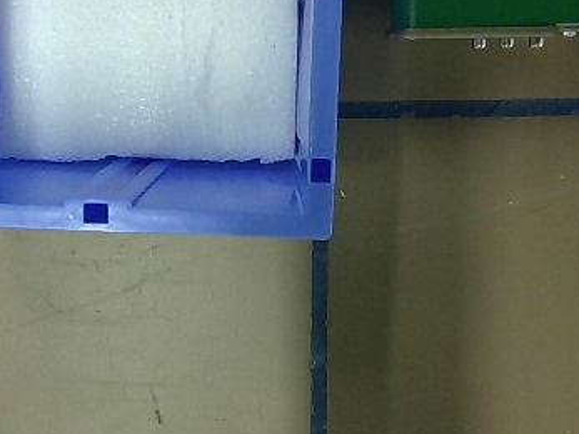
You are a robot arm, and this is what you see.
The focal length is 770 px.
Query: Which of these is closer to the viewer: point (236, 416) or point (209, 7)?
Result: point (209, 7)
Query: depth from camera for point (501, 299)
Use mm. Just the number.
Result: 484
Query: is point (239, 287) further away than 940 mm from cam
Result: no
